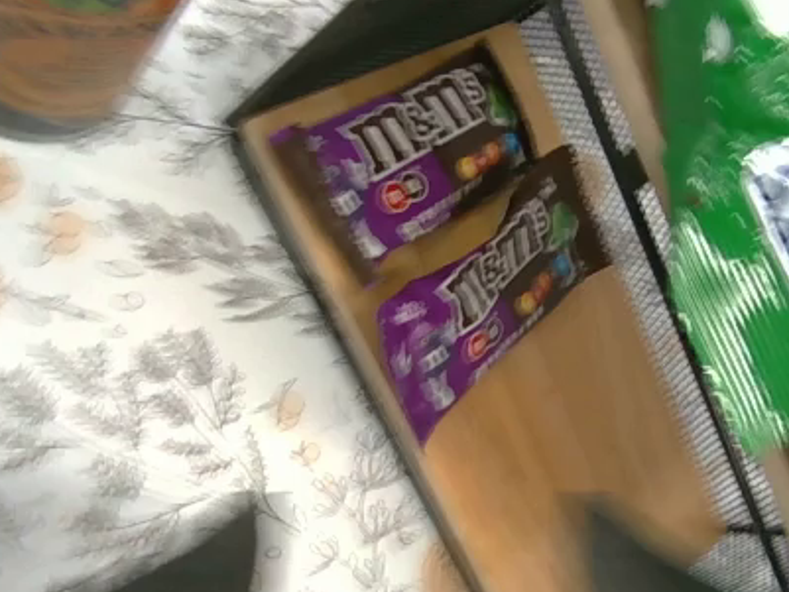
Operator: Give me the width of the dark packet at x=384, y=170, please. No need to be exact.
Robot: 2 in
